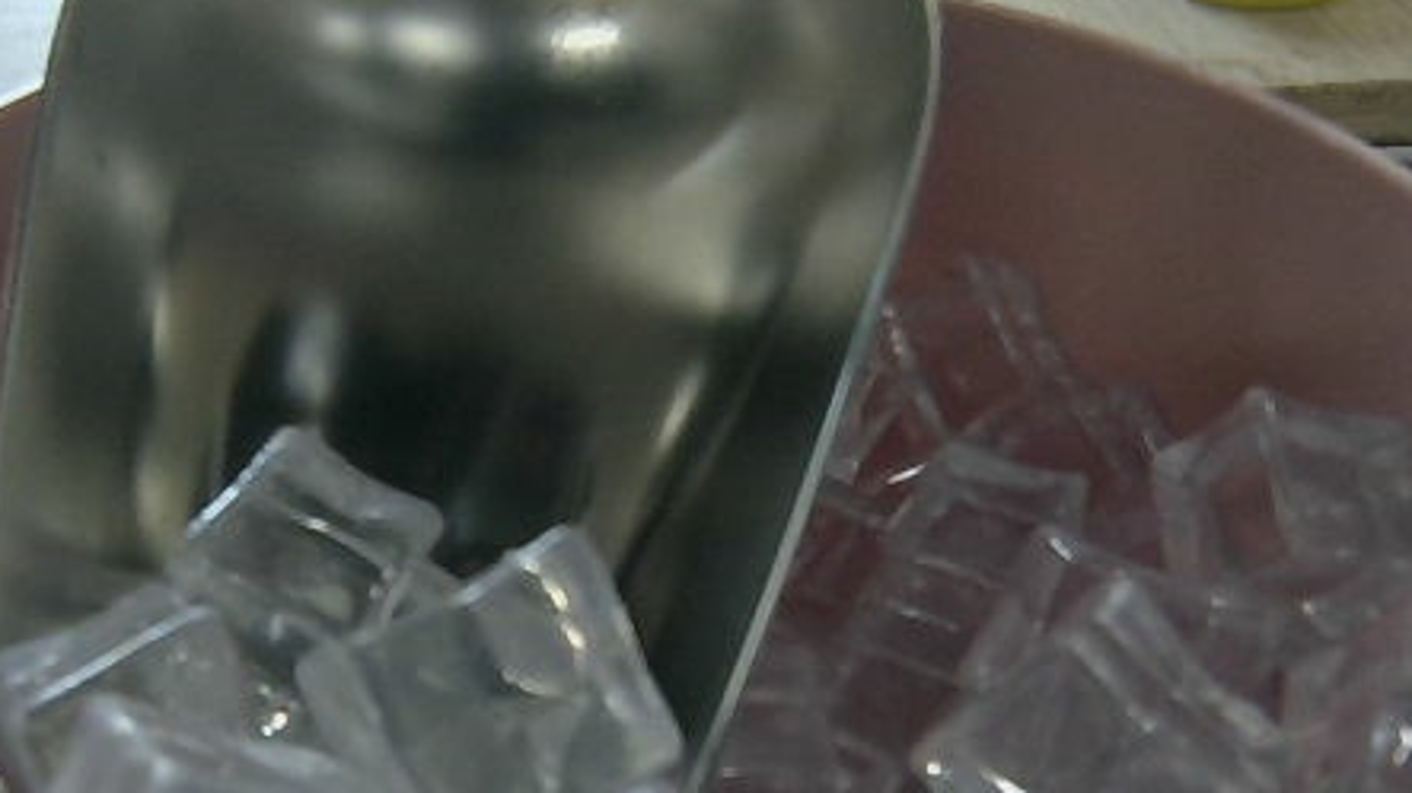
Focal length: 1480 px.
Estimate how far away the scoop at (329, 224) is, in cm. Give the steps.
True span ≈ 9.9 cm
Opposite edges: (27, 182), (872, 302)
Span in pixels = sqrt((872 - 27)^2 + (302 - 182)^2) = 853 px
Distance = focal length * true span / span in pixels = 1480 * 9.9 / 853 = 17.2 cm
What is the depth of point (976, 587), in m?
0.187
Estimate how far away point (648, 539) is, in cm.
17.8
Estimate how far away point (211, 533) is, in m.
0.166
